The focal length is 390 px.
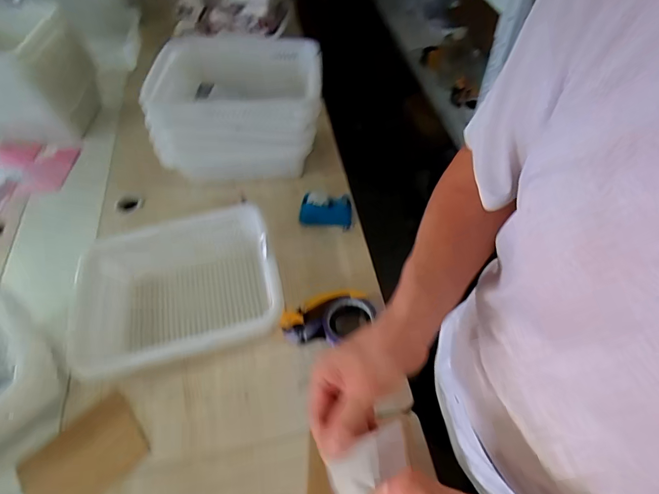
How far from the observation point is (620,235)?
8.06 inches

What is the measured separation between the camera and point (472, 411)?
0.385 meters

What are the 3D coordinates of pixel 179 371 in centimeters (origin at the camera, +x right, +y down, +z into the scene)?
(-26.0, 21.6, 66.7)

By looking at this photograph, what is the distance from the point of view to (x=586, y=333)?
0.784ft

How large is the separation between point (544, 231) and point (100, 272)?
771mm

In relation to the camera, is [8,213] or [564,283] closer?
[564,283]

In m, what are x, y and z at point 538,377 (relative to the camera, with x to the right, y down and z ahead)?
(0.159, 0.099, 0.290)

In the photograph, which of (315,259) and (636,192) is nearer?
(636,192)

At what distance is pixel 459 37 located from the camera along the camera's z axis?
1.323m

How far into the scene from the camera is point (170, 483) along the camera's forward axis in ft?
1.975

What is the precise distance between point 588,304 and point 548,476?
0.163 meters

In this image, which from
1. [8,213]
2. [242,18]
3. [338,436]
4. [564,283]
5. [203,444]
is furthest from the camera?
[242,18]

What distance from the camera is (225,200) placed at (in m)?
1.018

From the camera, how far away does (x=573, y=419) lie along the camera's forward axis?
265mm

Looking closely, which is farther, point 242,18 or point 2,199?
point 242,18

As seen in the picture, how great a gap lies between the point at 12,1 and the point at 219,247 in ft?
6.192

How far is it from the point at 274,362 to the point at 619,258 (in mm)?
591

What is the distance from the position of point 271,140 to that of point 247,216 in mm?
195

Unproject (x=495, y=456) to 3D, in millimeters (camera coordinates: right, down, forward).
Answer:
(158, 199, 362)

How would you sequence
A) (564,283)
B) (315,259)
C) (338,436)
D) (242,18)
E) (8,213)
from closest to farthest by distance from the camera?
1. (564,283)
2. (338,436)
3. (315,259)
4. (8,213)
5. (242,18)

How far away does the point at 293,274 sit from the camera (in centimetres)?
80.9

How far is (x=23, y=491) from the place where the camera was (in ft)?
1.992

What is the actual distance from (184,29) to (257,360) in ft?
3.431
